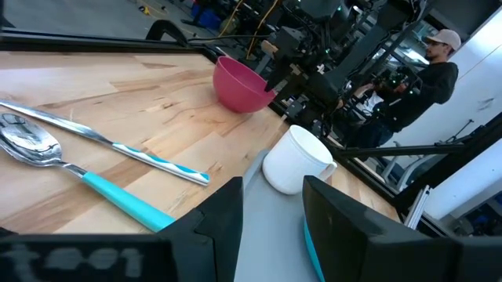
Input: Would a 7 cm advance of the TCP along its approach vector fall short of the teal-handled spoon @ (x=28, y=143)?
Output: yes
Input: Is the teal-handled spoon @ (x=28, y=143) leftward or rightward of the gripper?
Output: left
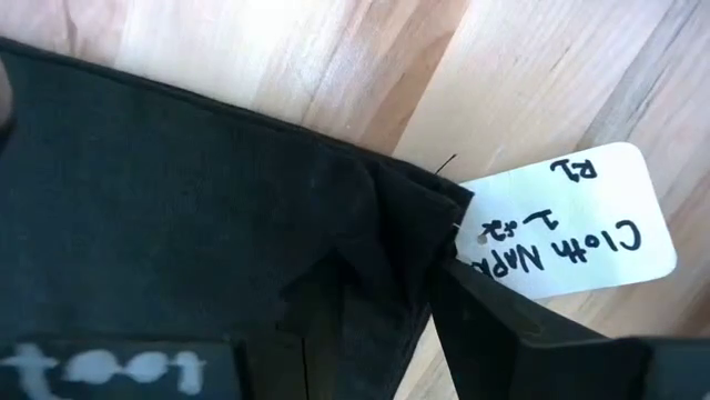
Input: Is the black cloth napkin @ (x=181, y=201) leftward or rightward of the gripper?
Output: left
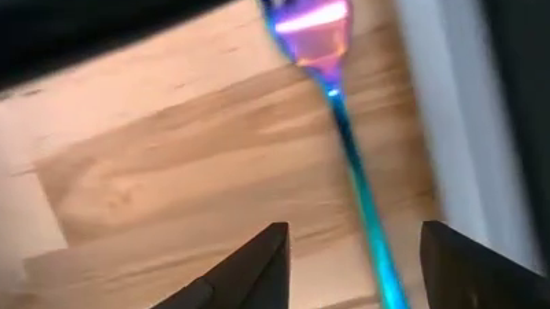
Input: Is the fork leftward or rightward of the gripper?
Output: left
